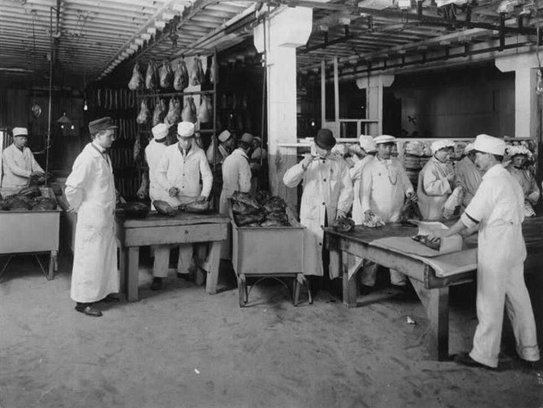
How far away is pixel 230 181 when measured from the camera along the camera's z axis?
7.27 metres

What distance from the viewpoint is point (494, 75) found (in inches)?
608

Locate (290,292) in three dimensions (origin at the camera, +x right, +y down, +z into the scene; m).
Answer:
(0.22, 1.04, 5.98)

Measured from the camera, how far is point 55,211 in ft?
21.6

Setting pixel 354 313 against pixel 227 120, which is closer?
pixel 354 313

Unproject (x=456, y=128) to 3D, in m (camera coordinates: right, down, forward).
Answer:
(6.32, -2.59, 17.39)

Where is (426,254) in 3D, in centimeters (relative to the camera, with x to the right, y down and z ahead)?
(126, 41, 414)

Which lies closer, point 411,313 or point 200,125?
point 411,313

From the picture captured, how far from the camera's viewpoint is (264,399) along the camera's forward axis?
11.8 feet

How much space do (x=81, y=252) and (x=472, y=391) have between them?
3875 mm

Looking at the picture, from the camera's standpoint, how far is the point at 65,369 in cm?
403

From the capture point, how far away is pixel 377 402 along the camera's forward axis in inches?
140

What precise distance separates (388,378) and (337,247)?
74.1 inches

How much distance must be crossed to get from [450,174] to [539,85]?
356 cm

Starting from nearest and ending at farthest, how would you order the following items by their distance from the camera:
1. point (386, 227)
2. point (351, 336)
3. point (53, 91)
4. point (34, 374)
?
point (34, 374)
point (351, 336)
point (386, 227)
point (53, 91)

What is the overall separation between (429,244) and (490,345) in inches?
36.3

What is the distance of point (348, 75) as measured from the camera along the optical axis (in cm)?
1459

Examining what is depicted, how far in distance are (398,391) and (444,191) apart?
11.1 ft

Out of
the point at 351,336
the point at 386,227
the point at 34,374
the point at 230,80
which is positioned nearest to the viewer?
the point at 34,374

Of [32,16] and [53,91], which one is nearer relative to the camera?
[32,16]

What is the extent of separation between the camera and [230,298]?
5.88m

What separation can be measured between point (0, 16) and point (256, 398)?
7.45 meters

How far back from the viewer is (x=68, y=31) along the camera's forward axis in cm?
898
